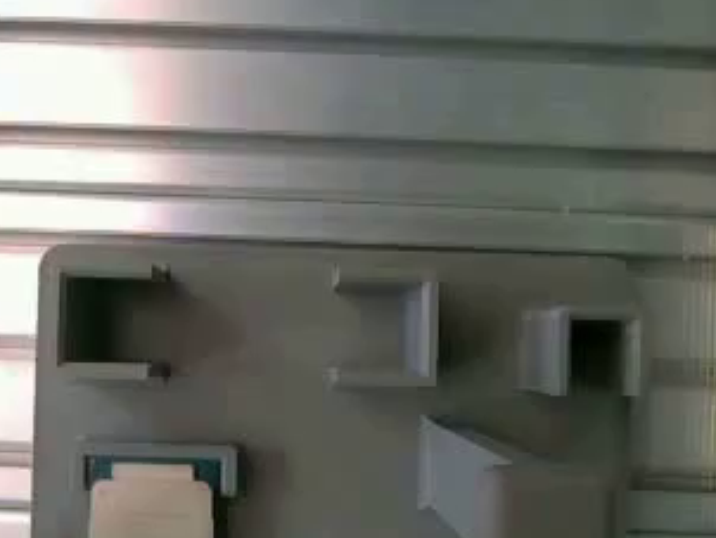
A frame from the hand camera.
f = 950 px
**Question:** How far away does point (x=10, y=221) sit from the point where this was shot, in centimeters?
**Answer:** Around 34.6 cm.

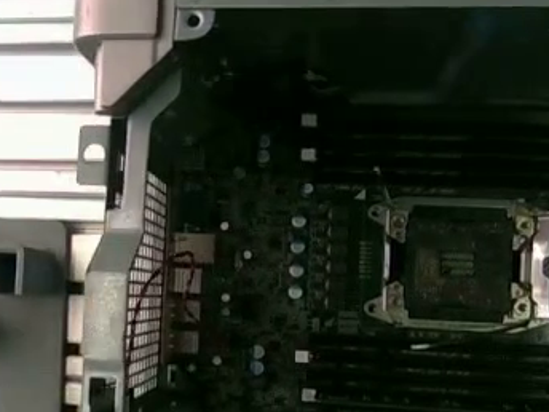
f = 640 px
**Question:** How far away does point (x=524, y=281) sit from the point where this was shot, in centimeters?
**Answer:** Around 36.0 cm.

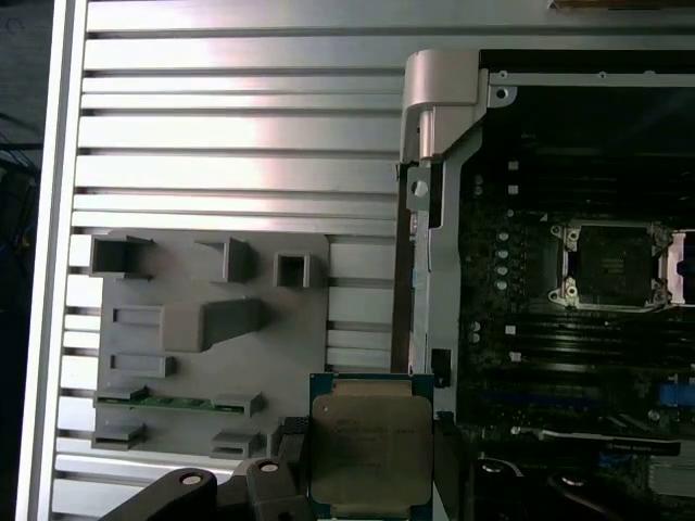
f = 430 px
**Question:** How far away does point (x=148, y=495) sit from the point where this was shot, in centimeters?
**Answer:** Around 9.4 cm.

